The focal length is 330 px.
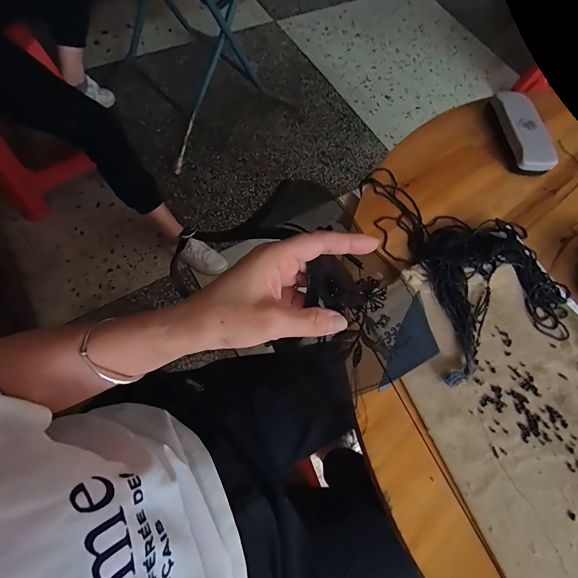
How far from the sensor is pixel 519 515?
33.8 centimetres

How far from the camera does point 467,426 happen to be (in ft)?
1.207

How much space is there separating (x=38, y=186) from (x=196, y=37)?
1.074 m

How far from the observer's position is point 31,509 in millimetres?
175

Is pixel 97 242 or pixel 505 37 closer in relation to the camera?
pixel 97 242

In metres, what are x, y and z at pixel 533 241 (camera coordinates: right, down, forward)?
(0.358, -0.070, 0.488)

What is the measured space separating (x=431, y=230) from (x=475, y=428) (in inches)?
10.29

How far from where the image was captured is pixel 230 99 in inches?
60.45

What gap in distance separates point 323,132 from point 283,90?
0.986 feet

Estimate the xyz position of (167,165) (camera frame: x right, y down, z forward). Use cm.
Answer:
(-48.3, -49.0, 132.5)

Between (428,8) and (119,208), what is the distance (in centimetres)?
211.0

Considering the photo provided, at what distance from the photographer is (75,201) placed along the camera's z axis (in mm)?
1213

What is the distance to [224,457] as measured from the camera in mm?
389

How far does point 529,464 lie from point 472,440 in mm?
64

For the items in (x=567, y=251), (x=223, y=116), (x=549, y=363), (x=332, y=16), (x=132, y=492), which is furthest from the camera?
(x=332, y=16)

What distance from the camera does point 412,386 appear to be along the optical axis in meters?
0.376

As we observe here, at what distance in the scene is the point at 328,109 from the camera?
5.182 feet

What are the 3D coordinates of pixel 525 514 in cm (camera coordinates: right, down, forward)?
(24.1, 22.9, 33.9)

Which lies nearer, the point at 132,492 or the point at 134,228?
the point at 132,492

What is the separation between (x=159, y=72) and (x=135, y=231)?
962 millimetres

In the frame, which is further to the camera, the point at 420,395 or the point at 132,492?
the point at 420,395

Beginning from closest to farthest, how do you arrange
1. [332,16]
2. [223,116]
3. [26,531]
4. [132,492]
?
[26,531] → [132,492] → [223,116] → [332,16]

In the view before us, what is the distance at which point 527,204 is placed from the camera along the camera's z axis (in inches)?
20.33
